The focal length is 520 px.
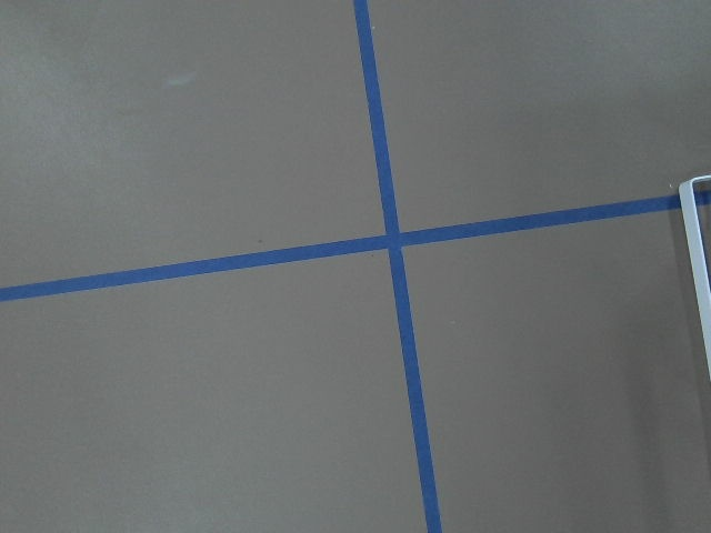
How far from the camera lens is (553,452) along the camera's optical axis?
364 millimetres

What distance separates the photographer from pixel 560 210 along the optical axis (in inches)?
14.64

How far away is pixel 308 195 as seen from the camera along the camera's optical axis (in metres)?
0.381

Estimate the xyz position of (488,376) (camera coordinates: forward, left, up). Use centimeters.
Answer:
(36.9, -9.5, -7.7)

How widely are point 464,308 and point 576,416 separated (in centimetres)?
10.9

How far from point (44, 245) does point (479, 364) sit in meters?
0.335

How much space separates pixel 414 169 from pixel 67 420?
1.040 feet

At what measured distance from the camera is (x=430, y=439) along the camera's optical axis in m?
0.368

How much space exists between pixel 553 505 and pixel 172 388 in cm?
28.5

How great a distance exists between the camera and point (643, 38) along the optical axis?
37.7 centimetres

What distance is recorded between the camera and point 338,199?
1.247 feet

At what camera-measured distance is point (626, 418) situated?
0.362 metres

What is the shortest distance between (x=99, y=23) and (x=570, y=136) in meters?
0.367

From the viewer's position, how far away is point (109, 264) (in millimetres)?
385

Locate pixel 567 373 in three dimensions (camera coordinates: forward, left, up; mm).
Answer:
(366, -150, -75)

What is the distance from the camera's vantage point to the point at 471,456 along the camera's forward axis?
36.6 centimetres

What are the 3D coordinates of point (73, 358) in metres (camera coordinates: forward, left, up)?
(0.383, 0.209, -0.067)

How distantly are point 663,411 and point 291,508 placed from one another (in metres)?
0.272
